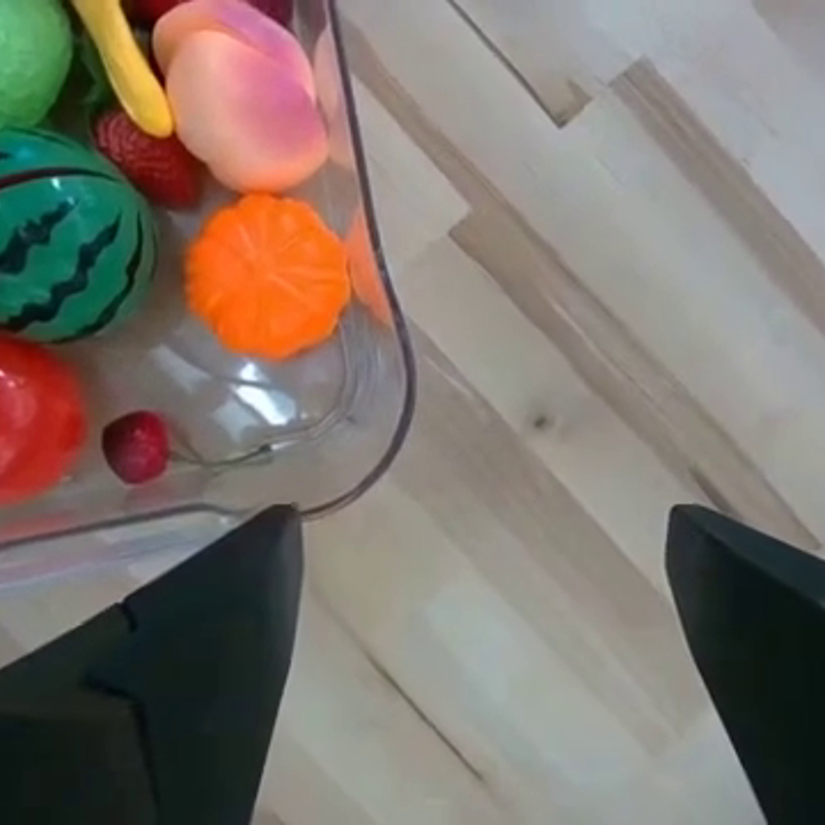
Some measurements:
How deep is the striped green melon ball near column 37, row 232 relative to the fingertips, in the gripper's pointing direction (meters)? ~0.105 m.
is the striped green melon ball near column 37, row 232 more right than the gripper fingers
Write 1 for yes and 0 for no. 0
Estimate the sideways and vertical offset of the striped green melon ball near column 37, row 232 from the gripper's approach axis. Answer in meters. Left 0.116 m and up 0.030 m.
